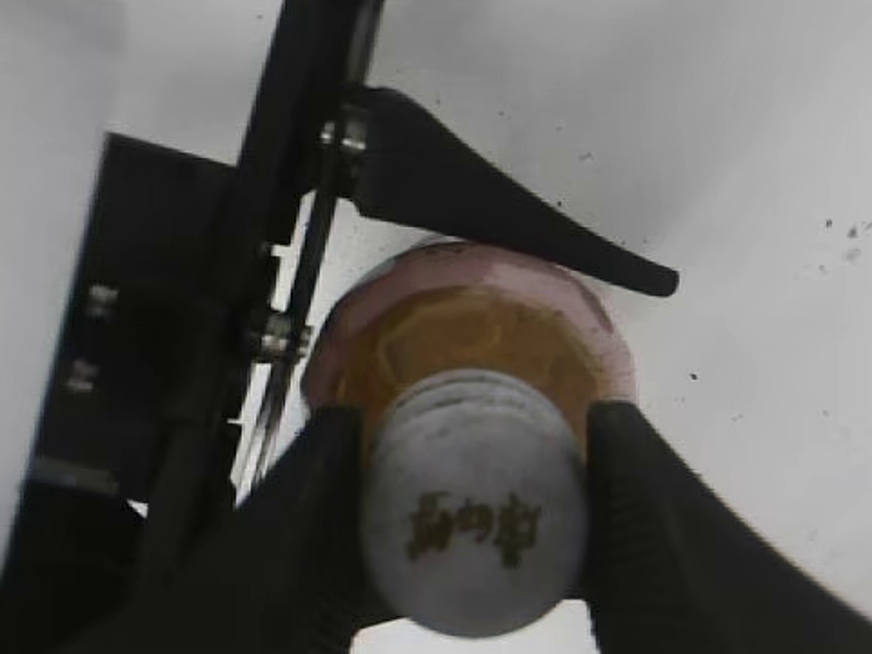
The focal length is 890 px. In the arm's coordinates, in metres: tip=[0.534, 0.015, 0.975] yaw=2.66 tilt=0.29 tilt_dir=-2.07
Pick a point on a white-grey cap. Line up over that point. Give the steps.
White-grey cap: pixel (473, 487)
Spot straight below the gripper: (479, 477)
Gap right in the image: about -0.001 m
Gap up in the image: about 0.002 m
Image right, in the arm's axes = (cos(yaw), sin(yaw)) = (cos(2.66), sin(2.66)) = (-0.886, 0.463)
Image up, in the arm's axes = (-sin(yaw), cos(yaw)) = (-0.463, -0.886)
Move = gap right * image right + gap up * image up = -0.001 * (-0.886, 0.463) + 0.002 * (-0.463, -0.886) = (0.000, -0.002) m
Goal = tip + move = (0.534, 0.015) + (0.000, -0.002) = (0.534, 0.013) m
Length of the move = sqrt(0.000^2 + (-0.002)^2) = 0.002 m
Lined up before the move (within 0.02 m)? 0.002 < 0.02, so yes
